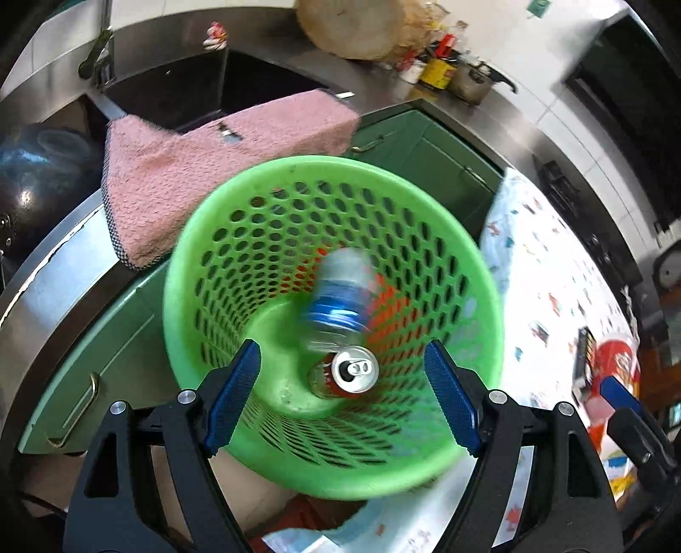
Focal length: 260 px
The spot at pixel (x=247, y=82) has a depth from the camera of 46cm.
In camera coordinates, the spot at pixel (x=400, y=309) has a depth of 32cm.
For the spot at pixel (x=297, y=231) versus the spot at pixel (x=436, y=125), closer to the camera is the spot at pixel (x=297, y=231).
